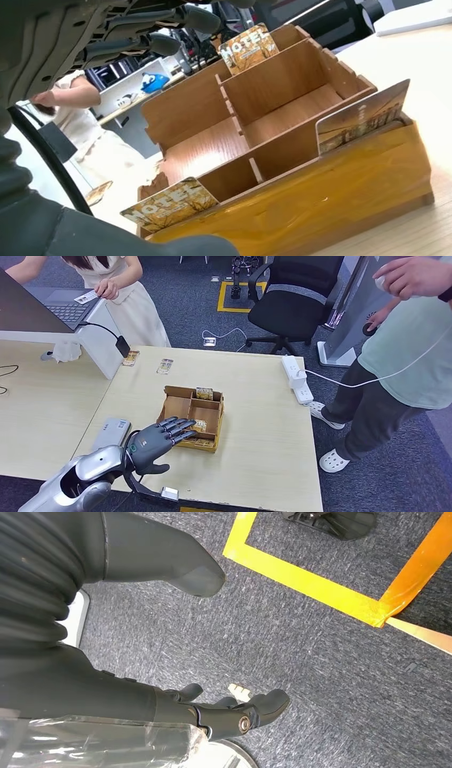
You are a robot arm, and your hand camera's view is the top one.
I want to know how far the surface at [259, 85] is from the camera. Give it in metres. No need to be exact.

about 0.33 metres

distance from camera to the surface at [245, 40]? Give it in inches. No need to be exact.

about 13 inches

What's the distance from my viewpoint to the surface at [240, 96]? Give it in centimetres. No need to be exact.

about 33 centimetres

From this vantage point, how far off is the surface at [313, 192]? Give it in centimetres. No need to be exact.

about 21 centimetres

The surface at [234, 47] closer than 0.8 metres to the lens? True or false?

true

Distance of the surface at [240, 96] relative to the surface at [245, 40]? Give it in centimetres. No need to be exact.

about 7 centimetres

